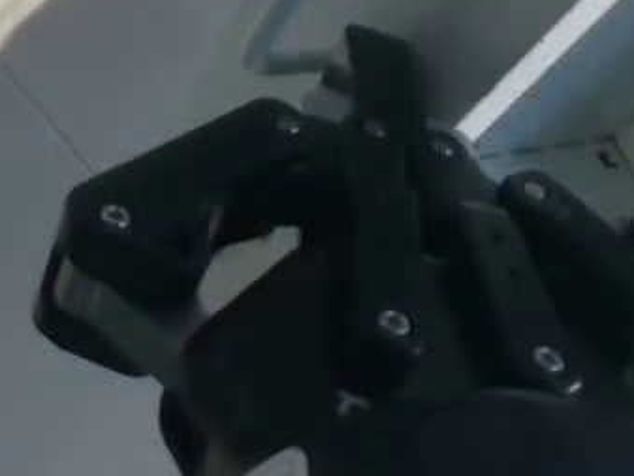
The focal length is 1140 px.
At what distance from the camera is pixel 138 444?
1188 millimetres

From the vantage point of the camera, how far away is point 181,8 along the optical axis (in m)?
1.281

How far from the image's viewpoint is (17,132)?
4.044 ft

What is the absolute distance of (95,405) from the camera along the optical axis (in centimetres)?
119.2

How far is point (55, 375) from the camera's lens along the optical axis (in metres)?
1.195

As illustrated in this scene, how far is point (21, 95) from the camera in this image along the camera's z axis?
1237 mm

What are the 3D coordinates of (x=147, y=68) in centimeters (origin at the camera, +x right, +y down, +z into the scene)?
(-18.8, -18.9, 126.4)

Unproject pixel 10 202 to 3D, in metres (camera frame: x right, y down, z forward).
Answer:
(-0.332, -0.039, 1.219)

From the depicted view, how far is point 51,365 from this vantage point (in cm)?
119.7

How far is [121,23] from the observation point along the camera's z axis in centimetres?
127.4

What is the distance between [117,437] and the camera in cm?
118.8
